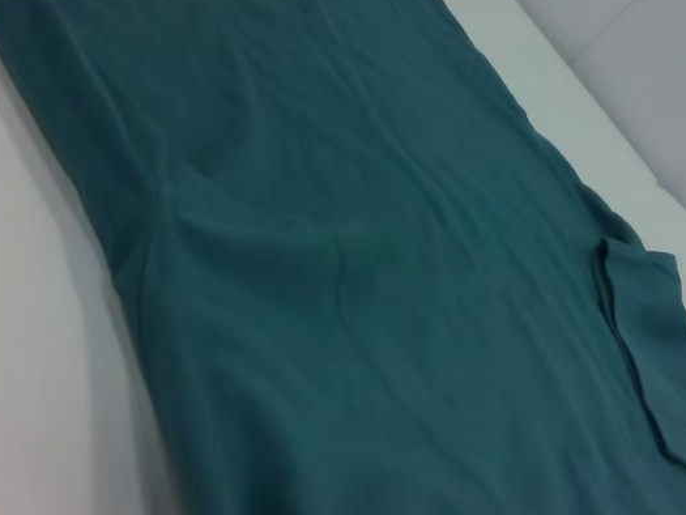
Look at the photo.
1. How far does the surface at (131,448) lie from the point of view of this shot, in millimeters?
Close to 218 mm.
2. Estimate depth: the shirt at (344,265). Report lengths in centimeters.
It's roughly 32.6 cm from the lens.
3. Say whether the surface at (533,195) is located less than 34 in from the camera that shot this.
yes
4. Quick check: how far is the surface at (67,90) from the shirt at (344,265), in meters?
Somewhere around 0.125 m.
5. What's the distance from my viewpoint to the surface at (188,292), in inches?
The camera is 9.8 in from the surface at (188,292).
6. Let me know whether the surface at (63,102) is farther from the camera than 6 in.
yes
